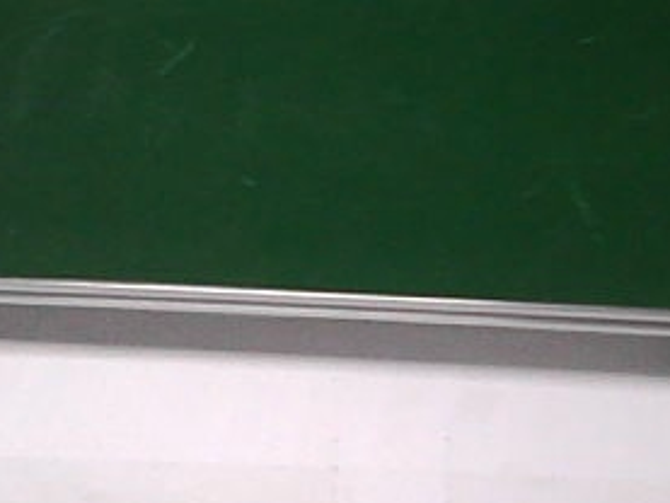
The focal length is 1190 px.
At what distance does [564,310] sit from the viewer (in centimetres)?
27.3

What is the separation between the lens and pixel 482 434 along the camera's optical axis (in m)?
0.337

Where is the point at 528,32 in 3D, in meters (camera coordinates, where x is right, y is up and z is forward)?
(0.048, 0.054, 0.292)

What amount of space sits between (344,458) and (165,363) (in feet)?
0.197

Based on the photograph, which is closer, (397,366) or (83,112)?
(83,112)

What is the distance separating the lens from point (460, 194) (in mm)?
282

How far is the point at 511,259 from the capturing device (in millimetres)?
276

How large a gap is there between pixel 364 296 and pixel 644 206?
68 millimetres

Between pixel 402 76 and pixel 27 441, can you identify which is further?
pixel 27 441

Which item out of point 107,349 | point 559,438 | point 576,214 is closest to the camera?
point 576,214

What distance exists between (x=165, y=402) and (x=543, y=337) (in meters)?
0.111

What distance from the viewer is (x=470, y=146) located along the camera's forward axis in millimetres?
285

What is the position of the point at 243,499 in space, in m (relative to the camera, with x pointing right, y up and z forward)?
(-0.026, -0.069, 0.340)

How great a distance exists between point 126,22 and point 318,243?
0.266 feet

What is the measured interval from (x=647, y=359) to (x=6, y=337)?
189 mm

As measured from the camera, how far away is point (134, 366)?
35.6 centimetres

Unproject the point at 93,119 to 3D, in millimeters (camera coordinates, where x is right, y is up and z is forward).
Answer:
(-62, 34, 303)

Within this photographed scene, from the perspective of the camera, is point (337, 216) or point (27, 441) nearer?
point (337, 216)

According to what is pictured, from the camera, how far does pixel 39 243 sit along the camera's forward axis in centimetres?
29.5

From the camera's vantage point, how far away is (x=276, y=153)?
29.2 centimetres

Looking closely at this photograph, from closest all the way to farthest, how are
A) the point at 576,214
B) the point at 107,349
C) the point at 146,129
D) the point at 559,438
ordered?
the point at 576,214
the point at 146,129
the point at 559,438
the point at 107,349

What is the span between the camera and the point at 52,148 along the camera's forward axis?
302 mm

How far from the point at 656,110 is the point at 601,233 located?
0.034 m
